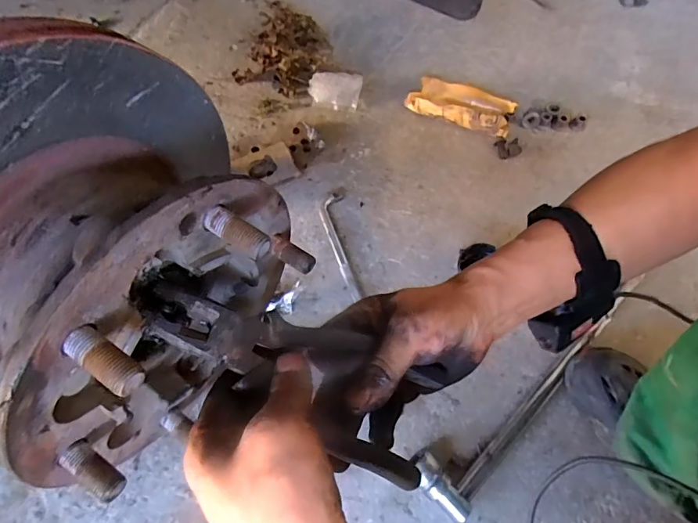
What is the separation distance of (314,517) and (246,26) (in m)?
0.917

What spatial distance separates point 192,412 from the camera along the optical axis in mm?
317

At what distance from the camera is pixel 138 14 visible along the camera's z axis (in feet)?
2.891

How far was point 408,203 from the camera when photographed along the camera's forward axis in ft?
2.342

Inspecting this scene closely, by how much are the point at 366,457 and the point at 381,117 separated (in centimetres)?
65.7

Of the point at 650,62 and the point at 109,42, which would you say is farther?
the point at 650,62

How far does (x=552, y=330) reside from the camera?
0.357m

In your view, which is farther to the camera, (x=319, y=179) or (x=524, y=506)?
(x=319, y=179)

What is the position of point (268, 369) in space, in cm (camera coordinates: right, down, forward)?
(-4.6, 6.2, 25.1)

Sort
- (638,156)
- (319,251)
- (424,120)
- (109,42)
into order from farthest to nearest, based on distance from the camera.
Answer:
(424,120), (319,251), (638,156), (109,42)

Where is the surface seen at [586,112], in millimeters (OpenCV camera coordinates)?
(436, -274, 799)

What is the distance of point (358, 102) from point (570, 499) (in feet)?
2.263

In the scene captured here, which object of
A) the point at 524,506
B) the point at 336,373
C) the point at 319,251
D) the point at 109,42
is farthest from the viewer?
the point at 319,251

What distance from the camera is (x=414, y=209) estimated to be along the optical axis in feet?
2.324

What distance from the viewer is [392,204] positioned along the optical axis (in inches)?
27.97

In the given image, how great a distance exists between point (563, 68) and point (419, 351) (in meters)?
0.827

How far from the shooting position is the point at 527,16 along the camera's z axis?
35.74 inches

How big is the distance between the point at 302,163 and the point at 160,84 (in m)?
0.484

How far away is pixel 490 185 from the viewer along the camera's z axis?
0.732m

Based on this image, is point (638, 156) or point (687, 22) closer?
point (638, 156)

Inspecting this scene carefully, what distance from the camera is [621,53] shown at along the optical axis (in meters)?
0.889

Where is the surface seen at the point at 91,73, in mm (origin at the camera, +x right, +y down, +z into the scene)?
(-130, -95, 220)

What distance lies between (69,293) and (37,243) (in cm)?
6.9
